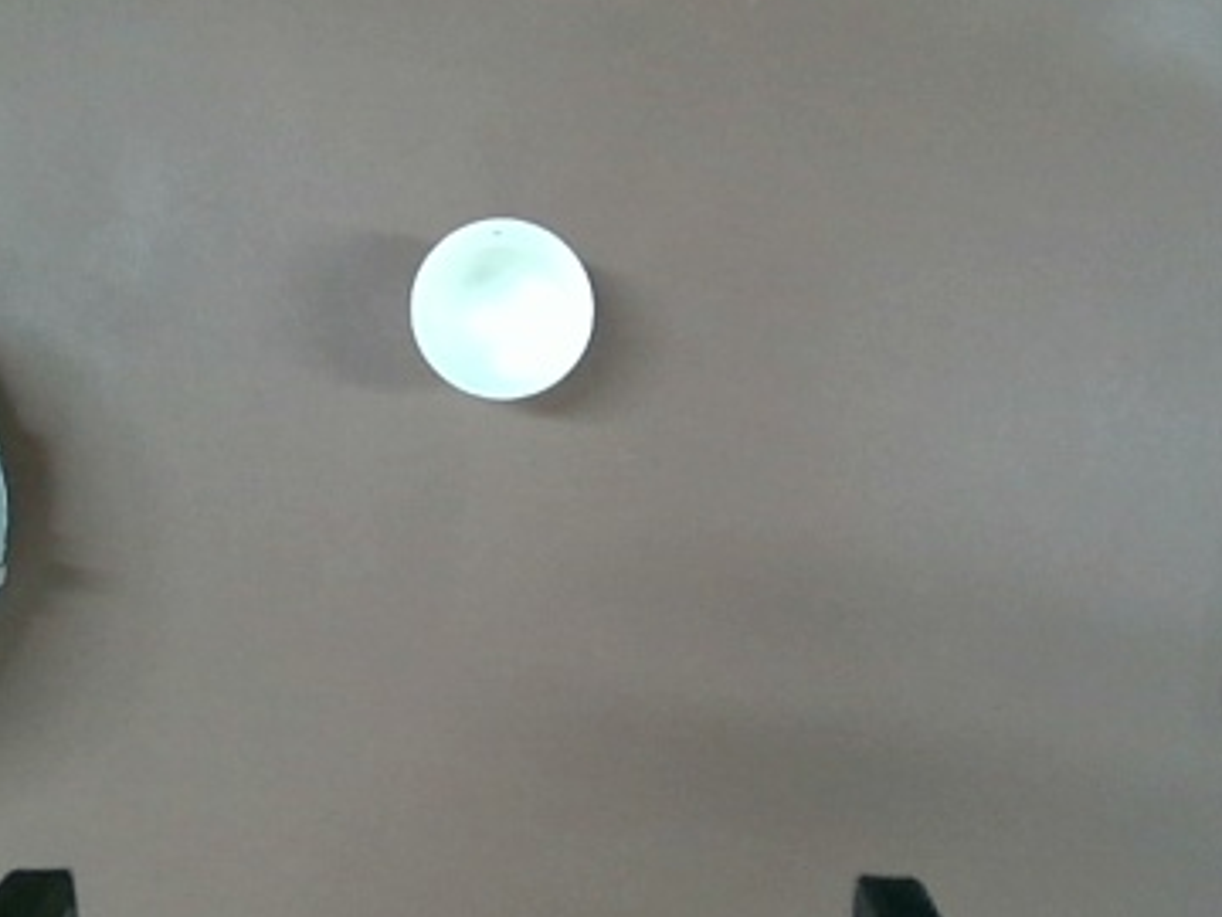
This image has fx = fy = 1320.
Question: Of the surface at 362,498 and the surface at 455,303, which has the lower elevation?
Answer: Of the surface at 362,498 and the surface at 455,303, the surface at 362,498 is lower.

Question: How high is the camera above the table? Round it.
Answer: The lens's height over the table is 0.65 m.

